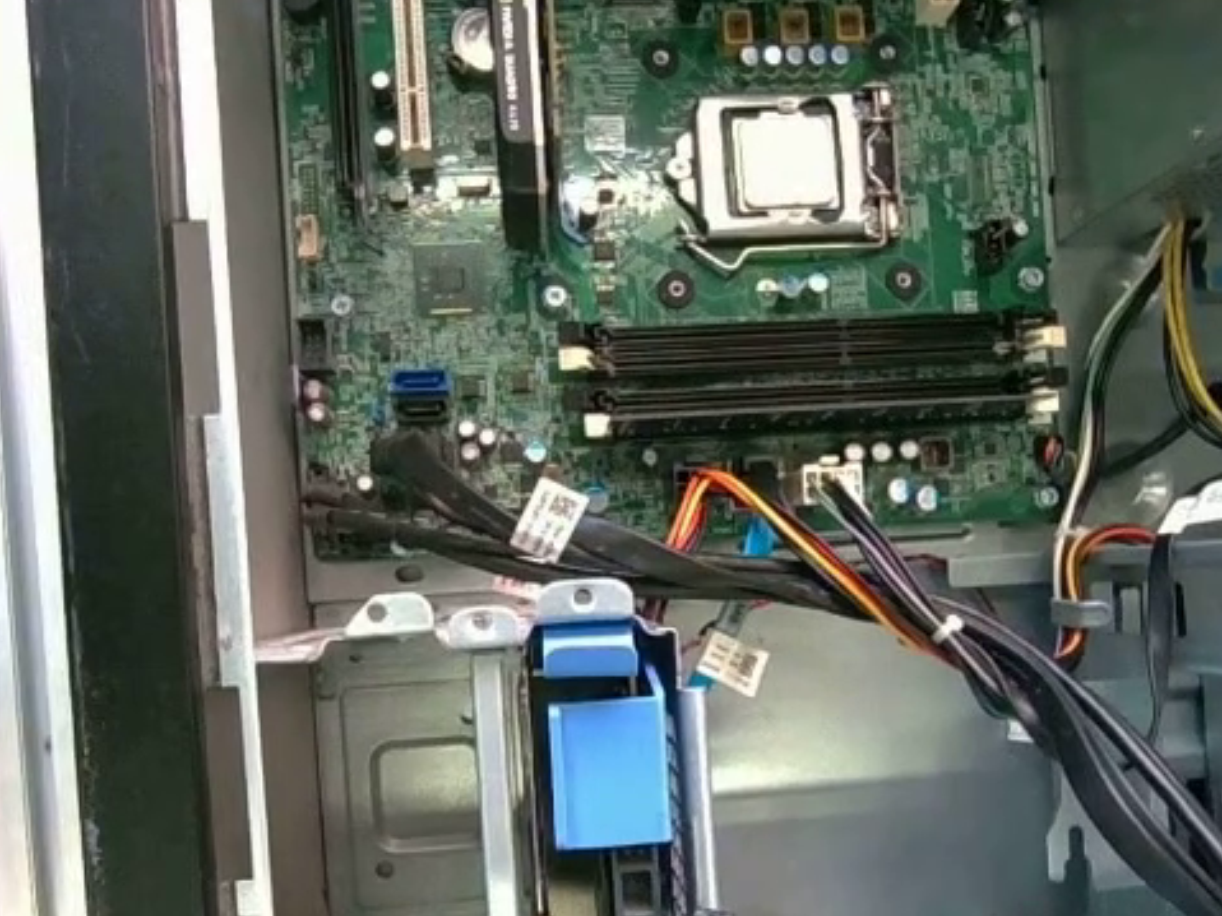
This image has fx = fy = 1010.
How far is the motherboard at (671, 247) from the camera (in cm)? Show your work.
Real size ~ 24.4 cm
Edge pixels: (292, 247), (1047, 247)
Size in pixels = 1047 - 292 = 755 px
Distance from the camera = focal length * real size / size in pixels = 1010 * 24.4 / 755 = 32.6 cm
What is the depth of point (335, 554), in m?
0.313
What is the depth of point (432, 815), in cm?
33.0
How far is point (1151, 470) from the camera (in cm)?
34.4
